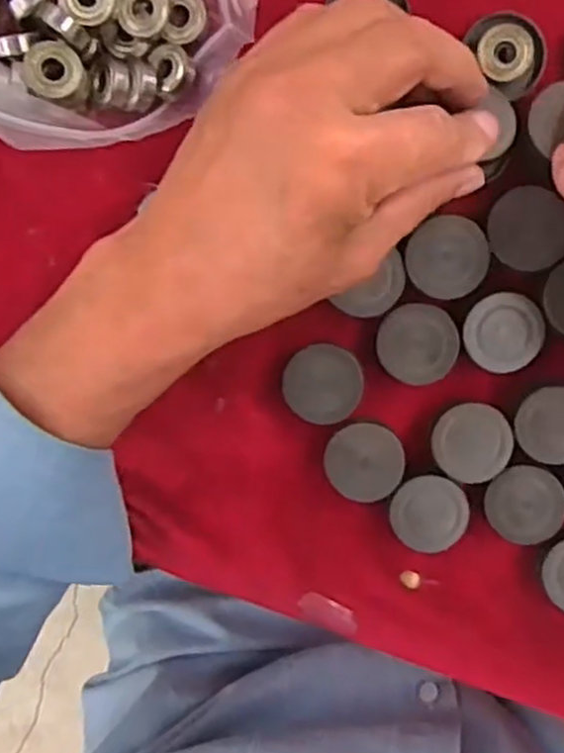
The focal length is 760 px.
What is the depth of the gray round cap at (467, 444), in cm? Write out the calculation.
Opposite edges: (430, 443), (514, 443)
Physical size ≈ 3.5 cm
Size in the image = 514 - 430 = 84 px
Distance from the camera = focal length * physical size / size in the image = 760 * 3.5 / 84 = 31.7 cm
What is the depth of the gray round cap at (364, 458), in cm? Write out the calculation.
Opposite edges: (322, 462), (405, 462)
Physical size ≈ 3.5 cm
Size in the image = 405 - 322 = 83 px
Distance from the camera = focal length * physical size / size in the image = 760 * 3.5 / 83 = 32.0 cm
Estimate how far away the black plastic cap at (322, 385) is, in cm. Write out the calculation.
Opposite edges: (280, 385), (364, 385)
Physical size ≈ 3.5 cm
Size in the image = 364 - 280 = 84 px
Distance from the camera = focal length * physical size / size in the image = 760 * 3.5 / 84 = 31.7 cm
